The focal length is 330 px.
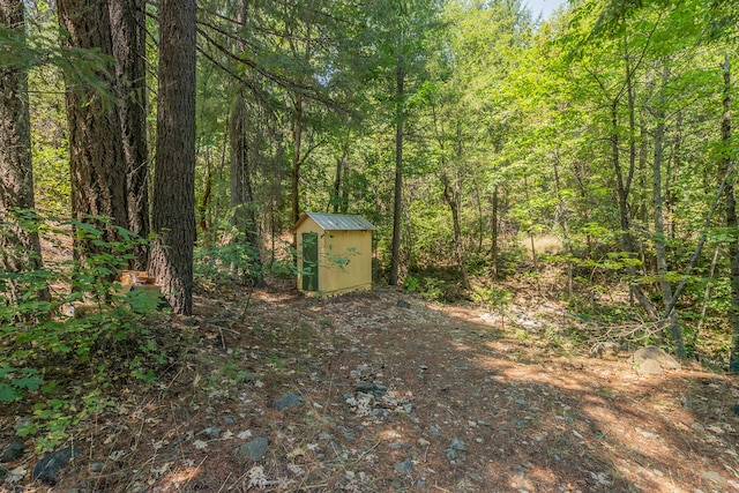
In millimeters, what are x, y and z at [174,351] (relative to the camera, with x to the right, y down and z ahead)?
(-1746, 943, 2955)

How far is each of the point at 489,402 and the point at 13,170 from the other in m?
5.41

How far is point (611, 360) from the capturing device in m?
4.93

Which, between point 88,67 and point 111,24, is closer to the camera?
point 88,67

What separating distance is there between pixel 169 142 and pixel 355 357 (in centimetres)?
337

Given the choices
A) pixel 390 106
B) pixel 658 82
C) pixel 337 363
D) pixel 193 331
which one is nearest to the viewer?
pixel 193 331

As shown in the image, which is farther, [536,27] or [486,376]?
[536,27]

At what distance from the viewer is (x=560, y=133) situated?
743 cm

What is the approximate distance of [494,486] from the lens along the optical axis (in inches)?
86.2

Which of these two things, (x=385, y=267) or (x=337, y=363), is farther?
(x=385, y=267)

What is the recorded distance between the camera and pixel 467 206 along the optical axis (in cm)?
1592

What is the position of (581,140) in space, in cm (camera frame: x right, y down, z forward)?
(419, -210, 651)

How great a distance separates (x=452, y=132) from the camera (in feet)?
40.4

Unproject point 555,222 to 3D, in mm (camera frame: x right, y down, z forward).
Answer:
(4588, -597, 8102)

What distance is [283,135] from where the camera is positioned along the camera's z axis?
5.62 meters

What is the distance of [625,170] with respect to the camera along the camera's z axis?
9.32 m

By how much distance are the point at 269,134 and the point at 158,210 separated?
2481 mm

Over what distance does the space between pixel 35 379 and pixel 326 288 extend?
22.8ft

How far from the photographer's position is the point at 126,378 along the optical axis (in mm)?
2508

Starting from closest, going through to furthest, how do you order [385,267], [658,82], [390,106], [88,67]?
[88,67] < [658,82] < [390,106] < [385,267]

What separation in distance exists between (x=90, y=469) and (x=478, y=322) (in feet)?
24.7

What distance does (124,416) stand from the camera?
2197mm

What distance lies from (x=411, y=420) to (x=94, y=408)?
7.62ft
